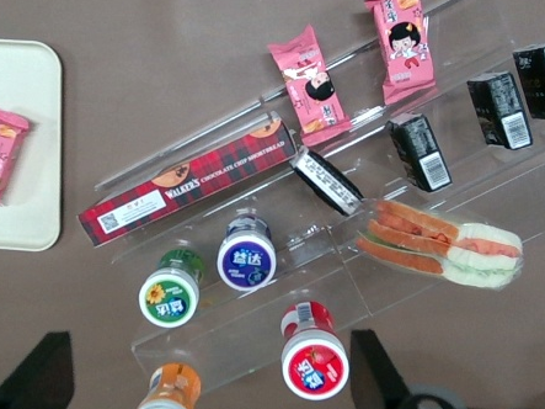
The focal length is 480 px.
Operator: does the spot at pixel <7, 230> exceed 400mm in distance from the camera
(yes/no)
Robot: Yes
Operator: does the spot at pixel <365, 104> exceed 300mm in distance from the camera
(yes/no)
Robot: Yes
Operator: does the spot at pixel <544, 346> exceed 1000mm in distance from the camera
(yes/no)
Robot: No
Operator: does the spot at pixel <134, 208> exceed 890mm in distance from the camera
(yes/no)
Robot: No
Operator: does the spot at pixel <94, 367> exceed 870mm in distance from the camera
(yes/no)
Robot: No
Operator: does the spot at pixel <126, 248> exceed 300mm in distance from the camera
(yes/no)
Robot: Yes
